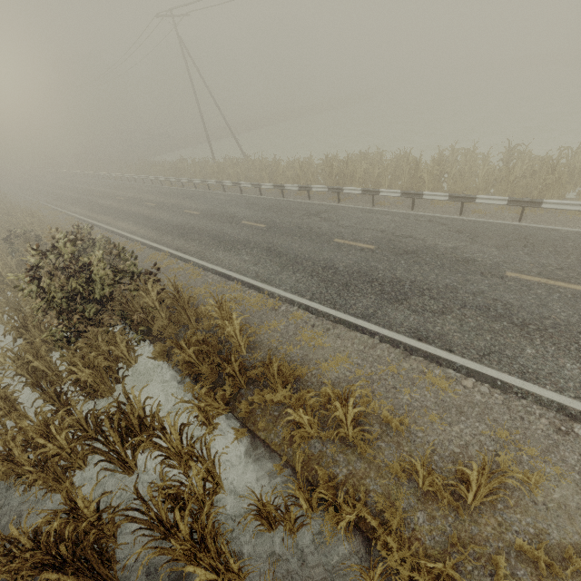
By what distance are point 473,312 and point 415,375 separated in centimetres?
248

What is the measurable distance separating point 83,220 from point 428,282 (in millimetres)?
25118

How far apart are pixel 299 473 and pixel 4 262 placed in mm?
19339

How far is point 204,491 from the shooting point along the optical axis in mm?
5023

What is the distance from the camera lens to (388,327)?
7598 millimetres

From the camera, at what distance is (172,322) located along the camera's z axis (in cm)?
948

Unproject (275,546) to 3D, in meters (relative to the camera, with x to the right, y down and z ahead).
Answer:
(-0.25, 4.23, 4.81)

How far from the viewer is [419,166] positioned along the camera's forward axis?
45.6 feet

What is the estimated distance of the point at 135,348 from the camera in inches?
380

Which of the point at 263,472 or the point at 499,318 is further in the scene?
the point at 499,318

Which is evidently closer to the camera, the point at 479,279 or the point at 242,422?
the point at 242,422

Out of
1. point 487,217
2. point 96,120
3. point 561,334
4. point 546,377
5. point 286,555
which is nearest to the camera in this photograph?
point 286,555

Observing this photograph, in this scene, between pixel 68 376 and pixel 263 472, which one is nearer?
pixel 263 472

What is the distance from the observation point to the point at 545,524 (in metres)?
4.19

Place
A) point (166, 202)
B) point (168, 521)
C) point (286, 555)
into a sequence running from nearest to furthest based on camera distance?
1. point (168, 521)
2. point (286, 555)
3. point (166, 202)

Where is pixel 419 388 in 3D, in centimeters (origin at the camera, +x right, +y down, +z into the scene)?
(278, 210, 624)

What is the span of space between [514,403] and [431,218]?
8.39 metres

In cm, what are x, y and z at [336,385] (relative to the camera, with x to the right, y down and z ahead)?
(105, 218, 668)

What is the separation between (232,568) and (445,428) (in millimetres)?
4214

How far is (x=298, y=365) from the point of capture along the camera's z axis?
6.79 metres
